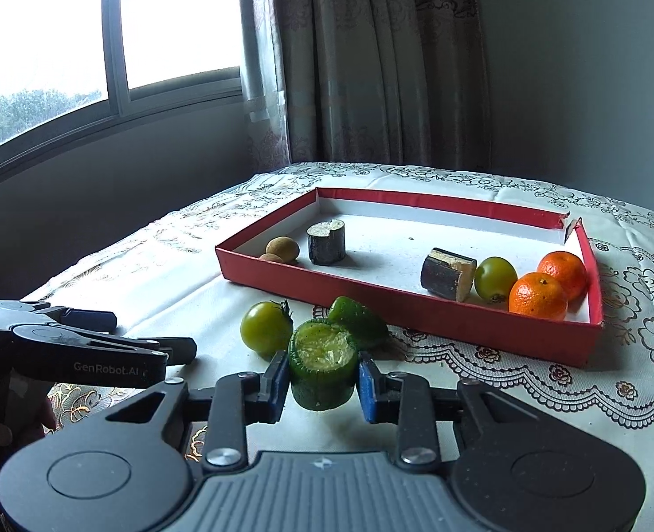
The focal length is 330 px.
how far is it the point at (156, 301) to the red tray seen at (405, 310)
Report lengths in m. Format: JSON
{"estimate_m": 0.228}

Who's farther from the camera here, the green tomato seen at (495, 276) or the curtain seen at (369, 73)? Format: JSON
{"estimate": "curtain"}

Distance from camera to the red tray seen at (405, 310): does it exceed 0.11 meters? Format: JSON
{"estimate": true}

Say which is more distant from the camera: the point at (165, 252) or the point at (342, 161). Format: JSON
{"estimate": "point at (342, 161)"}

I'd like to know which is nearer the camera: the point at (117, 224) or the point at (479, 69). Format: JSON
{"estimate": "point at (117, 224)"}

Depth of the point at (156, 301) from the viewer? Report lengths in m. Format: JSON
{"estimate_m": 0.288}

